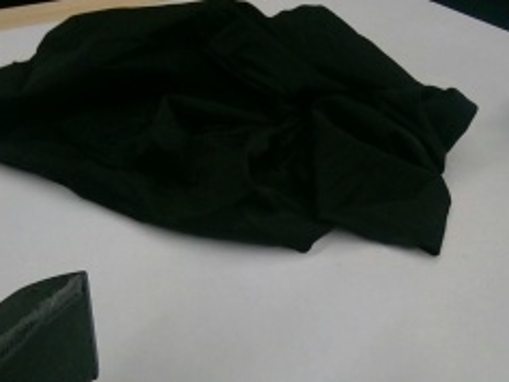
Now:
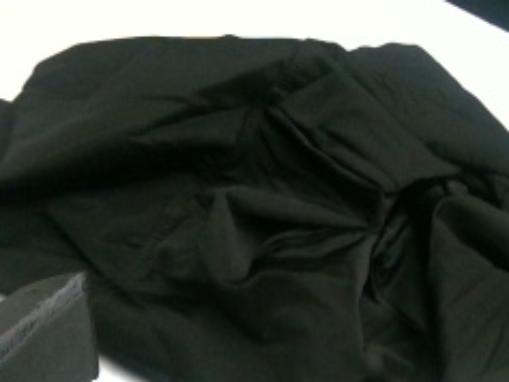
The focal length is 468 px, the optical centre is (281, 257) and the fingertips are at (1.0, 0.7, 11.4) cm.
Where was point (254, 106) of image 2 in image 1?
[191, 47]
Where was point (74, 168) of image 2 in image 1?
[70, 90]
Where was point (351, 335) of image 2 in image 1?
[240, 169]
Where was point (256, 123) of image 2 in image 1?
[193, 58]
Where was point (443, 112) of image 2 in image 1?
[335, 49]
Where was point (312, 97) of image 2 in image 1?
[226, 36]
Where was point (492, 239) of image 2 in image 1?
[359, 123]
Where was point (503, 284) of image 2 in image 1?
[361, 149]
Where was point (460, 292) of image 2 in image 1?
[328, 153]
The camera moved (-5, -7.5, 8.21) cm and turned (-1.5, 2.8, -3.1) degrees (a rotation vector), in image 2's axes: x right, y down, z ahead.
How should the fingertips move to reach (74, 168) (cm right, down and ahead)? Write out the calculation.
Match in image 1: (70, 90)
Lens distortion: small
With the camera's turn undone = (70, 90) rotated by (1.5, -2.8, 3.1) degrees = (50, 60)
Disparity in y = 60 - 168 = -108 px
Pixels from centre = 60 - 257 = -197 px
Depth = (focal length × move down - pixels from centre × move ahead) / disparity = (468 × (-7.5) - (-197) × 8.21) / (-108) = (-3510 - (-1617.37)) / (-108) = -1892.63 / (-108) = 17.5 cm
Right of the camera = (x - centre x) × depth / focal length = (74 - 281) × 17.5 / 468 = -7.7 cm
Down from the camera = (y - centre y) × depth / focal length = (168 - 257) × 17.5 / 468 = -3.3 cm
From the fingertips = (right, down, depth) - fingertips = (-7.7, -3.3, 17.5) - (1.0, 0.7, 11.4) = (-8.7, -4.0, 6.1) cm
Between the fingers? no
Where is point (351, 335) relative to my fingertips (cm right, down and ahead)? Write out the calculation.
Match in image 1: (240, 169)
Lens distortion: small
With the camera's turn undone = (240, 169) rotated by (1.5, -2.8, 3.1) degrees = (222, 153)
Disparity in y = 153 - 335 = -182 px
Pixels from centre = 153 - 257 = -104 px
Depth = (focal length × move down - pixels from centre × move ahead) / disparity = (468 × (-7.5) - (-104) × 8.21) / (-182) = (-3510 - (-853.84)) / (-182) = -2656.16 / (-182) = 14.6 cm
Right of the camera = (x - centre x) × depth / focal length = (351 - 281) × 14.6 / 468 = 2.2 cm
Down from the camera = (y - centre y) × depth / focal length = (335 - 257) × 14.6 / 468 = 2.4 cm
From the fingertips = (right, down, depth) - fingertips = (2.2, 2.4, 14.6) - (1.0, 0.7, 11.4) = (1.2, 1.7, 3.2) cm
Between the fingers? no
